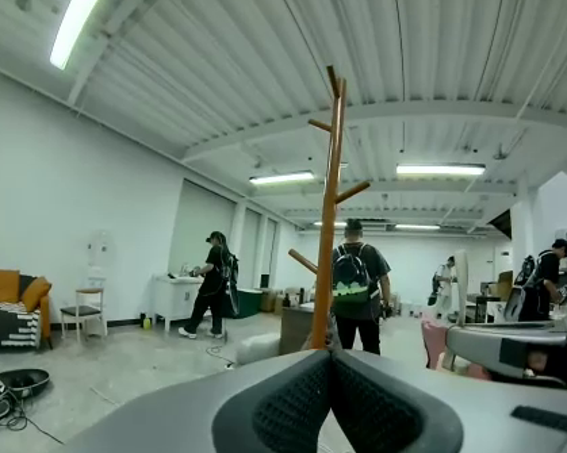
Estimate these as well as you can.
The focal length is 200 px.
- depth at pixel (256, 308): 553 cm
- pixel (302, 273) depth: 628 cm
- larger camera distance pixel (486, 142) or pixel (466, 238): pixel (466, 238)
- pixel (356, 156) camera distance: 347 cm
- depth reading for pixel (505, 287): 279 cm
